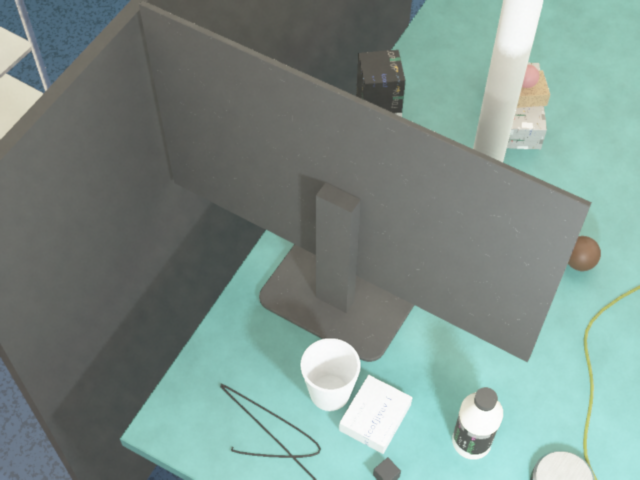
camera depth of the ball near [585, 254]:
1.54 m.
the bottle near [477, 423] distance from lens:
1.32 m.
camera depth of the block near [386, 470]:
1.37 m.
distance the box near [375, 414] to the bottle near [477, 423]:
0.16 m.
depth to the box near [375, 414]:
1.41 m.
